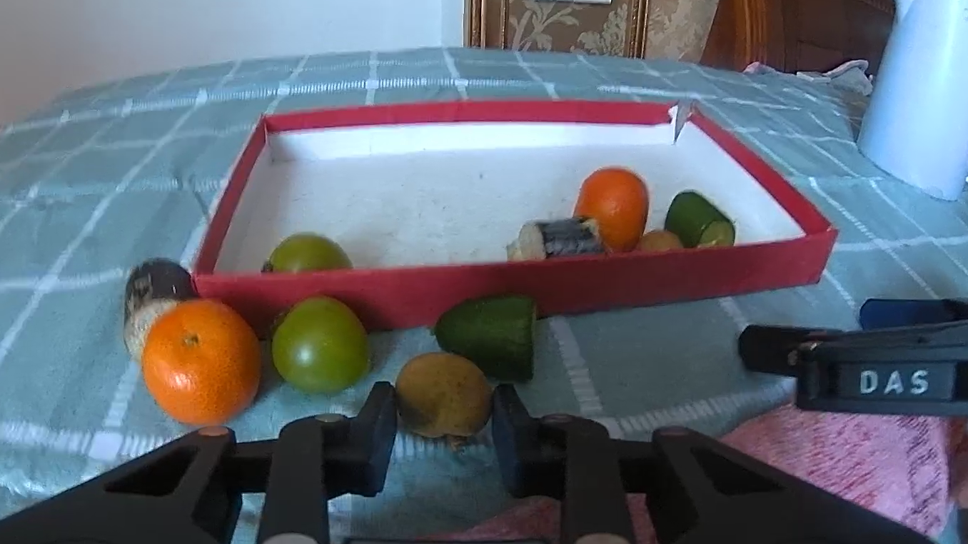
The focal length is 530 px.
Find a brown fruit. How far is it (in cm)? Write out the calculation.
Pixel: (444, 403)
Endpoints: (433, 439), (452, 354)
Span in the image = √((452 - 433)² + (439 - 354)²) = 87 px
True span ≈ 2.5 cm
Distance = focal length · true span / span in the image = 530 · 2.5 / 87 = 15.2 cm
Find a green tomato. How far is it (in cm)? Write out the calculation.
Pixel: (320, 344)
Endpoints: (292, 307), (346, 388)
Span in the image = √((346 - 292)² + (388 - 307)²) = 97 px
True span ≈ 3.2 cm
Distance = focal length · true span / span in the image = 530 · 3.2 / 97 = 17.5 cm
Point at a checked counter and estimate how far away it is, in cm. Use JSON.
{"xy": [33, 214], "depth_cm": 28.4}
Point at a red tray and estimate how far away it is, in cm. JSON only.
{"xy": [605, 294], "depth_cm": 21.0}
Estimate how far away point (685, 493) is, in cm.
7.1
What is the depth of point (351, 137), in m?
0.34
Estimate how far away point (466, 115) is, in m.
0.34
